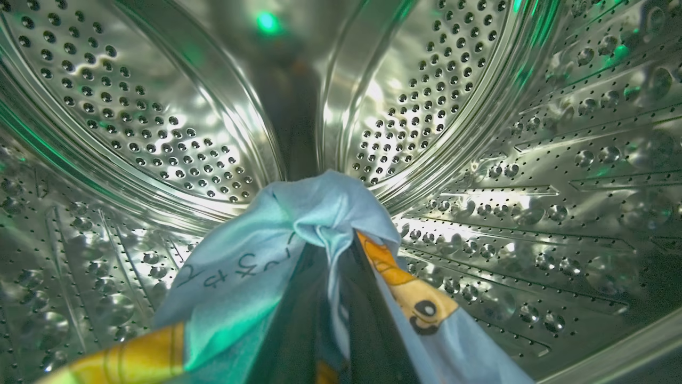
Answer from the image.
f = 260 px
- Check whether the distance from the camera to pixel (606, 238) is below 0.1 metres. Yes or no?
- no
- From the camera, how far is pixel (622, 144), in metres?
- 0.181 metres, roughly.
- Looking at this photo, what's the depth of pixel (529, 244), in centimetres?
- The camera is 21.5 centimetres from pixel (529, 244).
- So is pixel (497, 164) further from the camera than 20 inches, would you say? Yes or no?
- no
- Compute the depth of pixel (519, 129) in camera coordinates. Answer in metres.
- Depth: 0.250 metres.
